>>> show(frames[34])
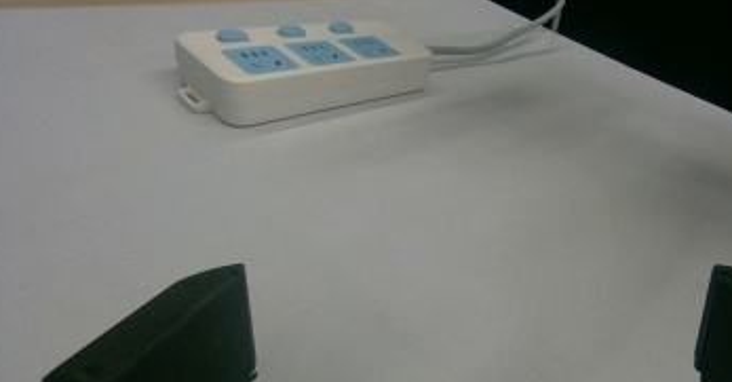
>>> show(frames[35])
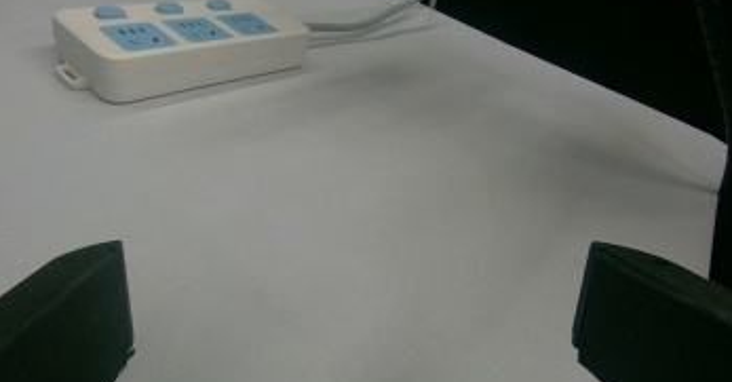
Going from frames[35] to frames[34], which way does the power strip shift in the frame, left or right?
right

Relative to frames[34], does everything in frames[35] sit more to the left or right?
left

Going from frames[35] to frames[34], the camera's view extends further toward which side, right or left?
left

